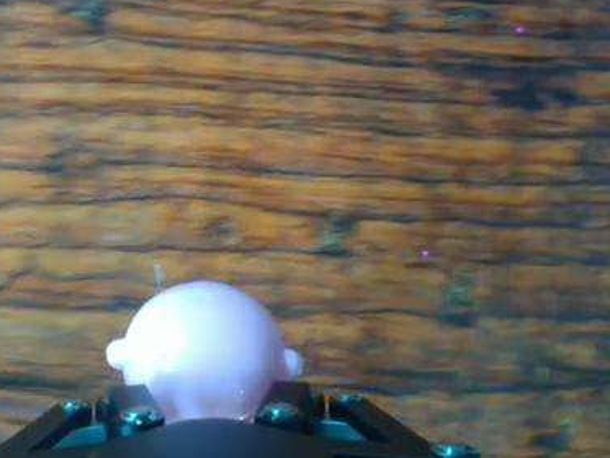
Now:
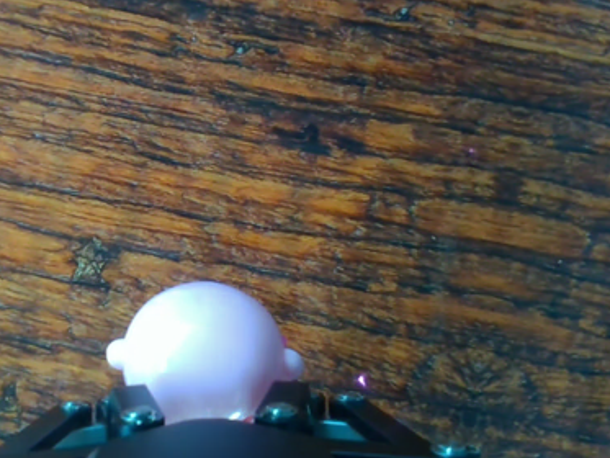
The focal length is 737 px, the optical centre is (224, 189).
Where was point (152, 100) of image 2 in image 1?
[377, 77]
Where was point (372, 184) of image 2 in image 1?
[585, 131]
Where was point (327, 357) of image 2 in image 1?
[551, 291]
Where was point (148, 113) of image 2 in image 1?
[373, 90]
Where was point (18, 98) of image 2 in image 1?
[251, 90]
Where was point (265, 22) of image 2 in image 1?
out of view
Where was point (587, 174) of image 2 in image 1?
out of view
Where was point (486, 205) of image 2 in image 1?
out of view
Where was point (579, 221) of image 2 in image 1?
out of view
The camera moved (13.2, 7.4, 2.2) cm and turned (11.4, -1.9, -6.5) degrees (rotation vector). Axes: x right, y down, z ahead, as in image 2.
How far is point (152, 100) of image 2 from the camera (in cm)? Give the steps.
Match in image 1: (377, 77)
Lens distortion: small
Corrected for the turn = (377, 77) rotated by (-11.4, 1.9, 6.5) degrees = (405, 243)
Shift in x = 405 − 152 = 253 px
Pixels from centre = 405 − 224 = 181 px
Depth = (focal length × move right − pixels from centre × move ahead) ÷ shift = (737 × 13.2 − 181 × 2.2) ÷ 253 = (9728.4 − 398.2) ÷ 253 = 9330.2 ÷ 253 = 36.9 cm
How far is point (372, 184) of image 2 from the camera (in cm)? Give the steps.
Match in image 1: (585, 131)
Lens distortion: small
Corrected for the turn = (585, 131) rotated by (-11.4, 1.9, 6.5) degrees = (616, 322)
Shift in x = 616 − 372 = 244 px
Pixels from centre = 616 − 224 = 392 px
Depth = (focal length × move right − pixels from centre × move ahead) ÷ shift = (737 × 13.2 − 392 × 2.2) ÷ 244 = (9728.4 − 862.4) ÷ 244 = 8866 ÷ 244 = 36.3 cm
